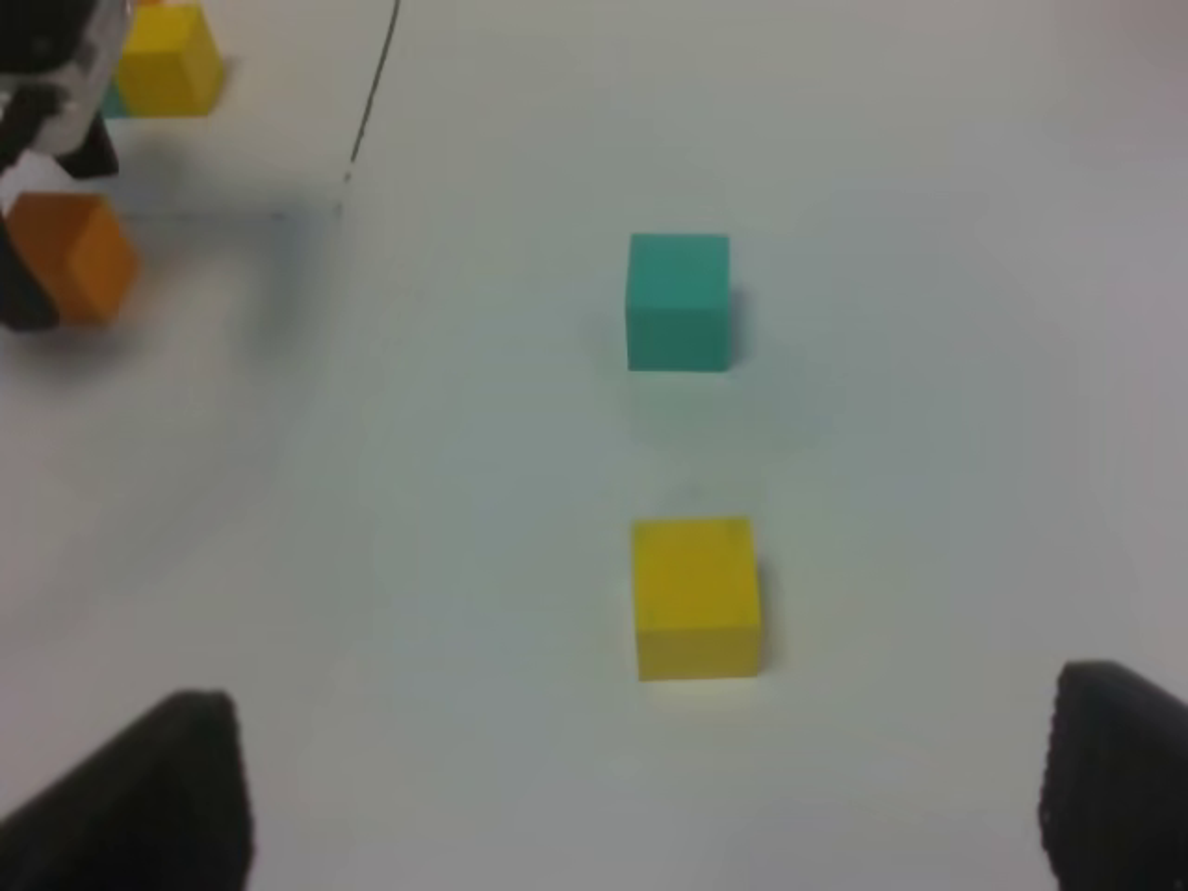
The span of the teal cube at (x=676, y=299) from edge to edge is 4.1 centimeters.
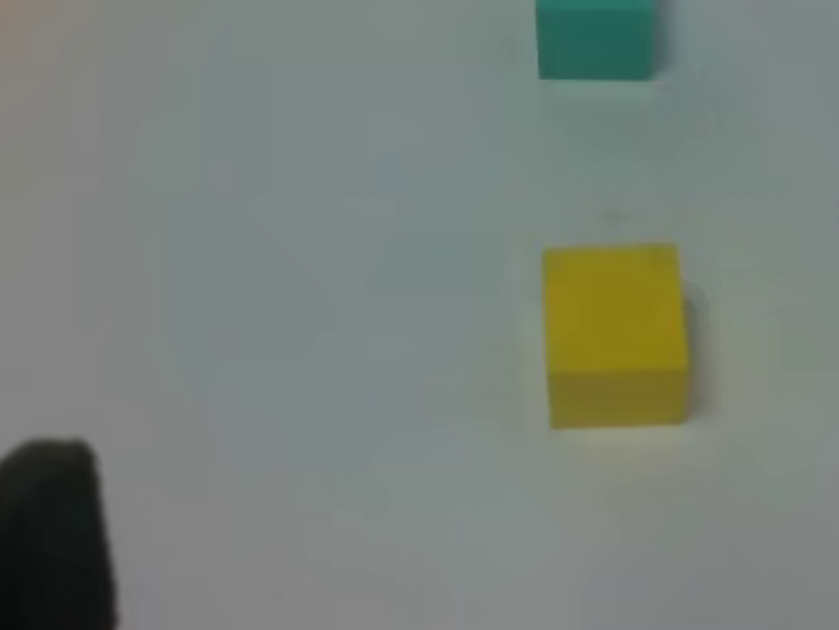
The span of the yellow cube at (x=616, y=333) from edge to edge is 4.0 centimeters.
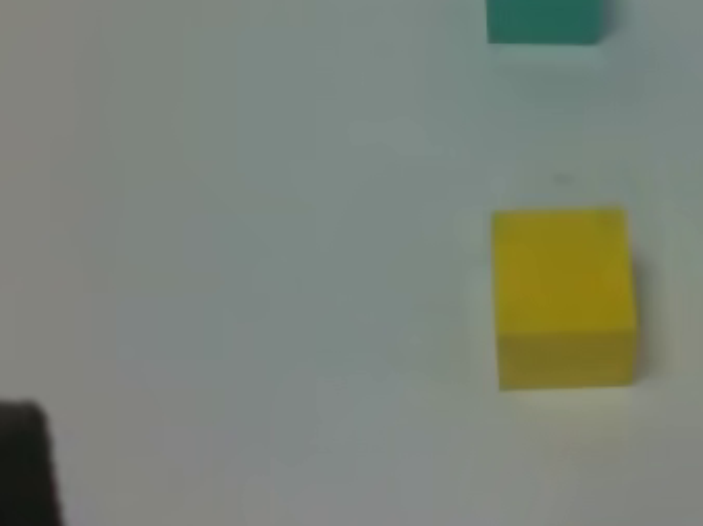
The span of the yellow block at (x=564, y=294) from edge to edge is 4.0 centimeters.
